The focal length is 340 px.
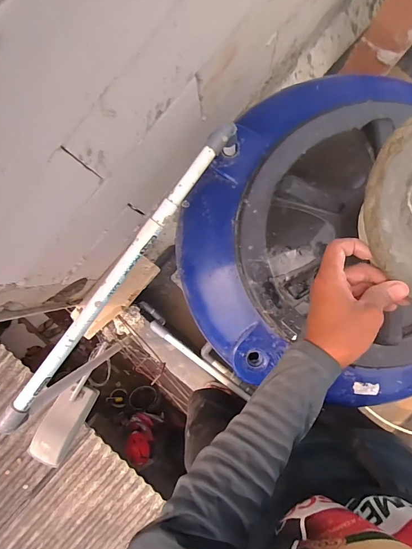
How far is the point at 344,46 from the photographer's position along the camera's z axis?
4.135 ft

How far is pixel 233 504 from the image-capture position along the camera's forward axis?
31.9cm

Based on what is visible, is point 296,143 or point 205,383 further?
point 205,383

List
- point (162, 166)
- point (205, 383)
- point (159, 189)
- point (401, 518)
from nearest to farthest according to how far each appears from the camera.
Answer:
point (401, 518) < point (162, 166) < point (159, 189) < point (205, 383)

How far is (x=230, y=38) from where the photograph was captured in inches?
28.16

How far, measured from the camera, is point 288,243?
54.6 centimetres

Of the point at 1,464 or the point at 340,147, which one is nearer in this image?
the point at 340,147

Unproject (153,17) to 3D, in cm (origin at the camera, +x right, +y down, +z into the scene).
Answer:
(-7.5, -36.3, 47.2)

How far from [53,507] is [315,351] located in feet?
7.954

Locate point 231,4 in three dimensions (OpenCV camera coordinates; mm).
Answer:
(45, -494, 620)

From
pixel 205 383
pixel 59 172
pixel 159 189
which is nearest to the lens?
pixel 59 172

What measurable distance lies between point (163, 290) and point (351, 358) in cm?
119.6

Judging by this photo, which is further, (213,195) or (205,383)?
(205,383)

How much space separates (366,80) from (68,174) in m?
0.590

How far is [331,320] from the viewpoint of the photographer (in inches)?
13.88

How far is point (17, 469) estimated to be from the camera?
205.9cm

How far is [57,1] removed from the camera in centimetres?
34.9

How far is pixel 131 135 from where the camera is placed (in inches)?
26.04

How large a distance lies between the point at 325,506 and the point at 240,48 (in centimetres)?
87.0

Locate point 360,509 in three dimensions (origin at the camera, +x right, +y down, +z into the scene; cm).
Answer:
(15.2, 23.2, 33.9)

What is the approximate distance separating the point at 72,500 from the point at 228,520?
2.249 m

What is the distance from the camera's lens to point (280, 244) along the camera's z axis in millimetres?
549

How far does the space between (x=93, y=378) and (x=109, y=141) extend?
1084 millimetres
